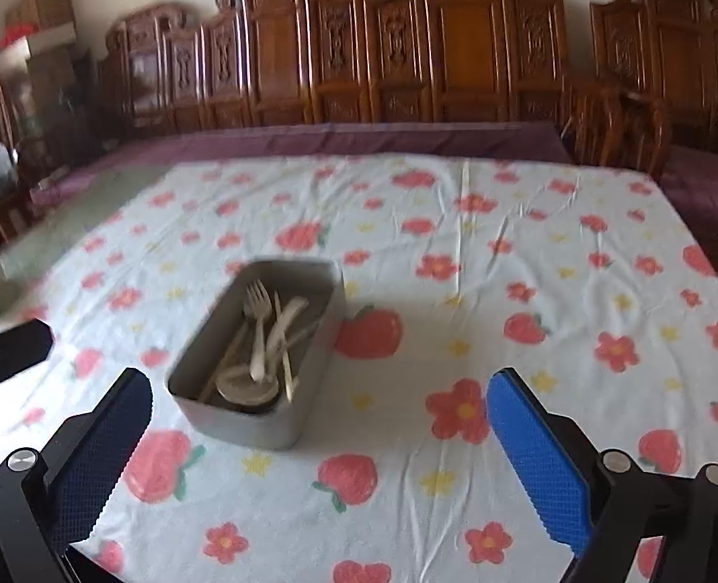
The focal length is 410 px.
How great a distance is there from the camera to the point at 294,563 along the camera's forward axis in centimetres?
25.5

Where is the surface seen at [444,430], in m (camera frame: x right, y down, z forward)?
(0.074, 0.119, 0.339)

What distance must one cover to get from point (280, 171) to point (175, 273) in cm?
35.3

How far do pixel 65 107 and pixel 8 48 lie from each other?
1.744 ft

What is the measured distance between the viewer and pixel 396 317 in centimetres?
45.4

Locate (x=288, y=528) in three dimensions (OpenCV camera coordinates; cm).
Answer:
(-4.9, 18.3, 27.8)

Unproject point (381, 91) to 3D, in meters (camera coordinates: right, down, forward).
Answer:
(0.090, -0.693, 1.325)

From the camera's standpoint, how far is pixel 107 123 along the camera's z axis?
169.9 cm

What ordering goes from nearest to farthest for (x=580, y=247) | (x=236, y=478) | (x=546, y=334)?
(x=236, y=478), (x=546, y=334), (x=580, y=247)

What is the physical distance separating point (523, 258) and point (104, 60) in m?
2.105

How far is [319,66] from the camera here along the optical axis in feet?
4.395

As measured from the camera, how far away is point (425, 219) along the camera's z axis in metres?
0.607

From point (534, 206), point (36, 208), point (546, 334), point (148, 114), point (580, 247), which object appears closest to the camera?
point (546, 334)

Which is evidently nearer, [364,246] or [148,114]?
[364,246]

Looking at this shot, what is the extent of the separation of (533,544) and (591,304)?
28.5 cm

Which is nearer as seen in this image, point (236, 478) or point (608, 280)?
point (236, 478)

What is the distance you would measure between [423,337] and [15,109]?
2.232 m

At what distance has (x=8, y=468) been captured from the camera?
0.057 m

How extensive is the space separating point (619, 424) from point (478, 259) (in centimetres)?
27.9

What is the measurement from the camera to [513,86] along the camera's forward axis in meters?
1.188

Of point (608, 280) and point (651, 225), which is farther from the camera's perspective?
point (651, 225)

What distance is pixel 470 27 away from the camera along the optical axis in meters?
1.141

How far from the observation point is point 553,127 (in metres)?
1.168
